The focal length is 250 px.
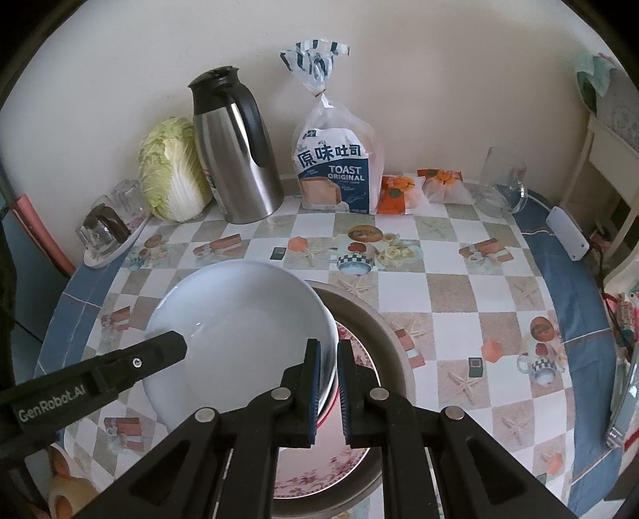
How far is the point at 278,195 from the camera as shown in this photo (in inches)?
16.79

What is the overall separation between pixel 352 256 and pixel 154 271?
1.164 feet

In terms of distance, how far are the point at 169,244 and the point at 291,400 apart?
46.0cm

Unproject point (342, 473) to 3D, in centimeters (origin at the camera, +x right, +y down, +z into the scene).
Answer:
(1.4, 14.7, 14.5)

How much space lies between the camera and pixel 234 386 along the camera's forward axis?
142 mm

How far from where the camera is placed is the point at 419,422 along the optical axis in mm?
66

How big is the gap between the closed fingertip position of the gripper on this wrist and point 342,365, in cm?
3.1

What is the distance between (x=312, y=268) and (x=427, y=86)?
39.7 centimetres

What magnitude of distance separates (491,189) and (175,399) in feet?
1.75

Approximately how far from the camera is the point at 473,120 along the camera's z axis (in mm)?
341

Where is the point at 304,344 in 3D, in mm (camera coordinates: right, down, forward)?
(-11, 37, 140)

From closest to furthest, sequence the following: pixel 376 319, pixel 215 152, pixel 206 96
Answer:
pixel 376 319 → pixel 206 96 → pixel 215 152

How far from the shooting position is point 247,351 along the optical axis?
5.96 inches

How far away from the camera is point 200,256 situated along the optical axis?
1.248 feet

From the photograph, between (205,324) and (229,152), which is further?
(229,152)

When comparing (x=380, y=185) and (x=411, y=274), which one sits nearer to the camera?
(x=411, y=274)

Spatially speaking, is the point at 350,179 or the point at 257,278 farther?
the point at 350,179

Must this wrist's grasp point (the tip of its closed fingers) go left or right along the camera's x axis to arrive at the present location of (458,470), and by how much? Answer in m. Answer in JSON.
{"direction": "right", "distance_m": 0.034}

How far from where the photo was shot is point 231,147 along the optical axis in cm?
31.4

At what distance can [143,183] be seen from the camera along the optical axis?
33.9 cm

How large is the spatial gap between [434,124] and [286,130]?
295mm

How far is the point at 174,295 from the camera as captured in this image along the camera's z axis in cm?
13.9

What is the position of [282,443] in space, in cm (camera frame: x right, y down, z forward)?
(-1.3, 5.1, 6.4)

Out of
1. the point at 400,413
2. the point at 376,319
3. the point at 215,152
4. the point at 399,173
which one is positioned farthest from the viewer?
the point at 399,173

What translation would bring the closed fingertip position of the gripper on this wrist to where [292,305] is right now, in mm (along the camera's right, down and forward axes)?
(-20, -22, 18)

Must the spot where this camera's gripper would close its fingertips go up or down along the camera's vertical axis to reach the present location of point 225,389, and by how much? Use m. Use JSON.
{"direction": "down", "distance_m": 0.034}

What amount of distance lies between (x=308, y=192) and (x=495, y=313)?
0.33 metres
